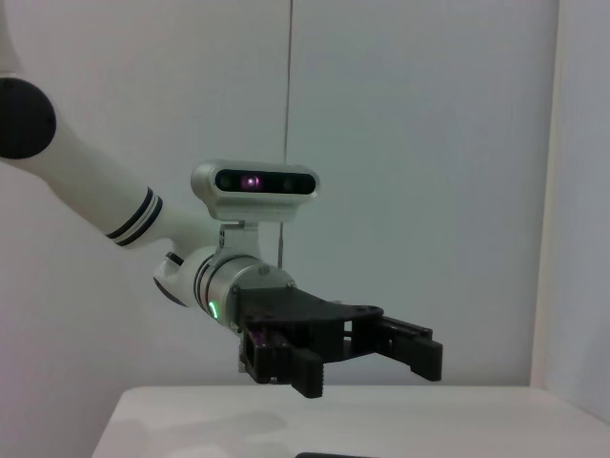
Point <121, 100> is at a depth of 69.2 centimetres.
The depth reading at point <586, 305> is 72.9 centimetres.
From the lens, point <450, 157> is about 76.7 centimetres away.
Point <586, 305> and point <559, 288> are 4.7 centimetres apart.
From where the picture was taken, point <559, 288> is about 76.9 centimetres away.
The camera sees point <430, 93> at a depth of 75.4 centimetres.
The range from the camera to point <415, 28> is 74.1 centimetres.
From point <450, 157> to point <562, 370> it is 31.4 centimetres.
